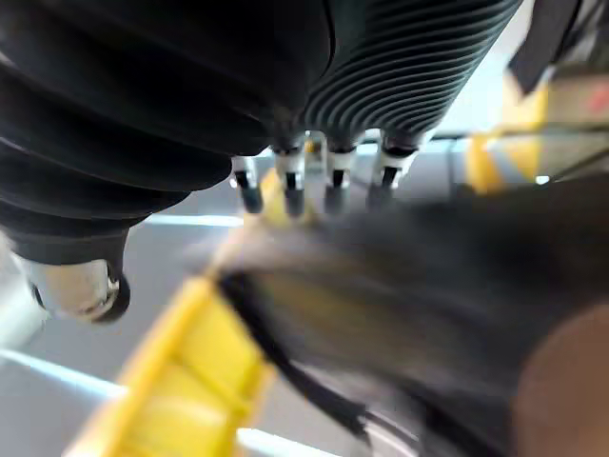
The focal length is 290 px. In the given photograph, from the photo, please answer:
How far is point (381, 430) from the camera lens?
87 mm

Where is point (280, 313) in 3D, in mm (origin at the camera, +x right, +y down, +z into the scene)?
(-6, 27, 104)

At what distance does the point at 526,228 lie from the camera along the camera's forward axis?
0.136m

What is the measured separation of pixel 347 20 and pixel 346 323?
8.6cm

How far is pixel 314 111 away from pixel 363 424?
97mm

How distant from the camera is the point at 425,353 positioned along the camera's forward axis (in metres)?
0.093

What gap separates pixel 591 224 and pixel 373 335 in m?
0.117

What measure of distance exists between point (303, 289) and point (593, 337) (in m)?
0.116

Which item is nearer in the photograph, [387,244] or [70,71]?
[70,71]

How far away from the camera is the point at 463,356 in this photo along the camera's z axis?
9.1cm

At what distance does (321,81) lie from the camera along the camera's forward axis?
0.071m

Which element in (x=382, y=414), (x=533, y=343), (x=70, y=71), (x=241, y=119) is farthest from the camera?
(x=533, y=343)

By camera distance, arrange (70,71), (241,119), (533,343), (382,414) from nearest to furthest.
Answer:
(70,71) → (241,119) → (382,414) → (533,343)

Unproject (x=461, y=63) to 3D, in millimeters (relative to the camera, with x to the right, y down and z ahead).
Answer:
(39, -42, 69)

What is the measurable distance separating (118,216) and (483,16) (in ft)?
0.313

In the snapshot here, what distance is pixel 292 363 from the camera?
10.0cm

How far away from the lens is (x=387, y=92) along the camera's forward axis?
7.7cm

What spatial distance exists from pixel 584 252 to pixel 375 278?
0.100m

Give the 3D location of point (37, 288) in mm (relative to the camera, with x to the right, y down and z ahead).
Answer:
(-105, 19, 115)

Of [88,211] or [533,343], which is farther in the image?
[533,343]

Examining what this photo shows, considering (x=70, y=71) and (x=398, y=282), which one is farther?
(x=398, y=282)

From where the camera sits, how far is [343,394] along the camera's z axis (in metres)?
0.094

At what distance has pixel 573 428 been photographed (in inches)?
3.93
